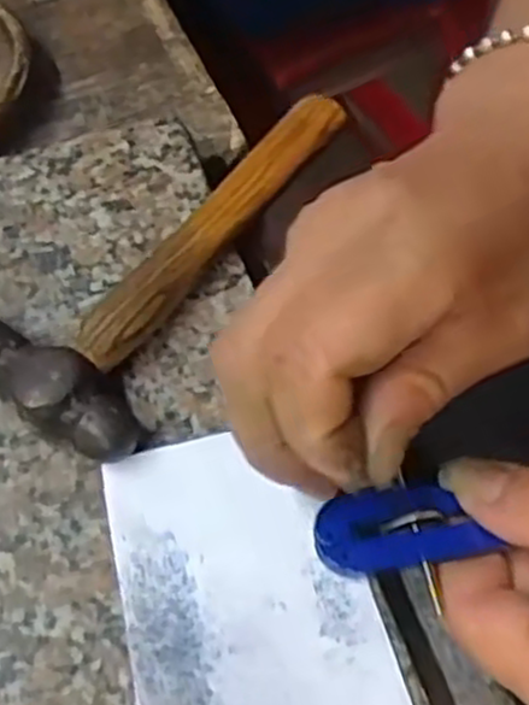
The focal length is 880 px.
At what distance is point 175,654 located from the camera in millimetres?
222

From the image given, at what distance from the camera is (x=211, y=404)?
0.262 metres

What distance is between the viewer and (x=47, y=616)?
231 mm

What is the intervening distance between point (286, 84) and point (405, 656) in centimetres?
53.6

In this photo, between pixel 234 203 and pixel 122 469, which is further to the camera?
pixel 234 203

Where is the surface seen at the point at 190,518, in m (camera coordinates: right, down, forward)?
(-0.020, 0.045, 0.242)

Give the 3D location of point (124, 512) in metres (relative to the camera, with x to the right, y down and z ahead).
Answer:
(-0.039, 0.044, 0.240)

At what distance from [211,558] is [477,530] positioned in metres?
0.071

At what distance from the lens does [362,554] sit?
23.3 cm

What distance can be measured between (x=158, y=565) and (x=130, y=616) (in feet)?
0.048

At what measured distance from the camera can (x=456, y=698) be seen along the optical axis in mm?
244

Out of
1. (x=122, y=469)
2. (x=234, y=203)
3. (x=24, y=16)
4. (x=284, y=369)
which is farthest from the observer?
(x=24, y=16)

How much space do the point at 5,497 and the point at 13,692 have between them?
0.052 m

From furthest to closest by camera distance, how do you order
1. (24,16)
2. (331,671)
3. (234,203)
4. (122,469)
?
(24,16) > (234,203) > (122,469) > (331,671)

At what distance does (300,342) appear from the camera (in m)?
0.196

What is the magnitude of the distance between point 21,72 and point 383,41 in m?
0.410

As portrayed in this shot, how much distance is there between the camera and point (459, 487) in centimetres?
24.0

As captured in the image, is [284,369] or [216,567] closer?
[284,369]

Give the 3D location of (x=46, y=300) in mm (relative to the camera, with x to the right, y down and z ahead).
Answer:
(-70, -17, 280)

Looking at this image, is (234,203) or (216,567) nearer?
(216,567)

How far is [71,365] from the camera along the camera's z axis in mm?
245

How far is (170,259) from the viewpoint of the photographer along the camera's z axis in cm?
27.0

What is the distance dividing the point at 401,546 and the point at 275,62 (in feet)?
1.597
